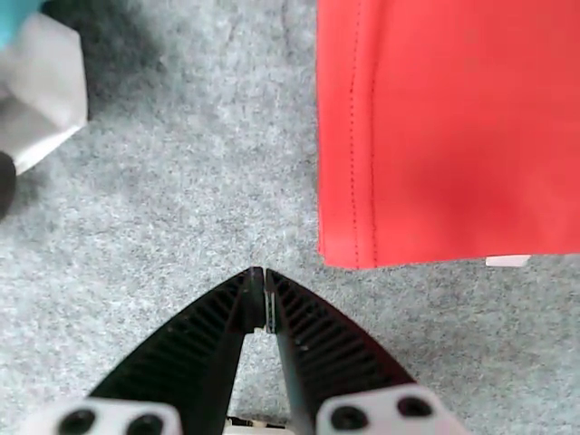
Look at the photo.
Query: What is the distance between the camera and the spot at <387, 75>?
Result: Close to 13.4 centimetres.
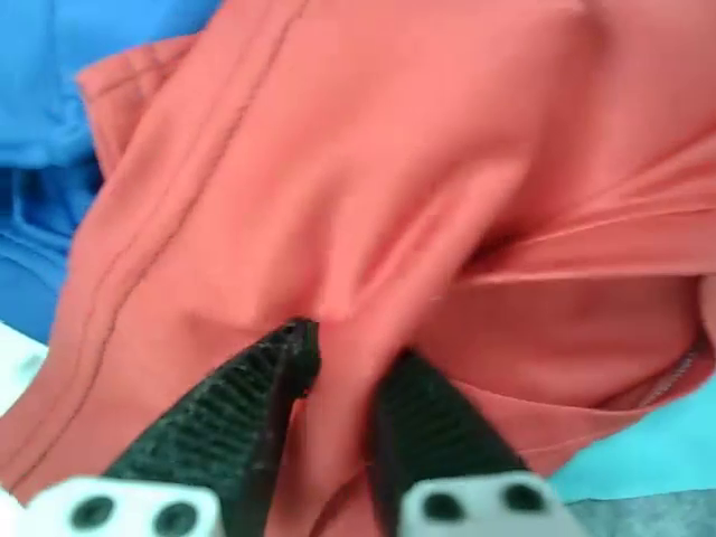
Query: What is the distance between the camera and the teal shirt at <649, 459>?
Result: Close to 18.0 centimetres.
